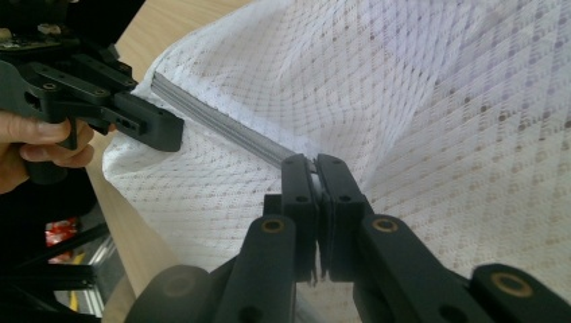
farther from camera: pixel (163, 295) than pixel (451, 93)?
No
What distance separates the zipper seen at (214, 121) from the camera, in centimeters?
Around 13 cm
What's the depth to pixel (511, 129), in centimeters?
Around 13 cm
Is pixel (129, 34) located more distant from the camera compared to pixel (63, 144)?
Yes
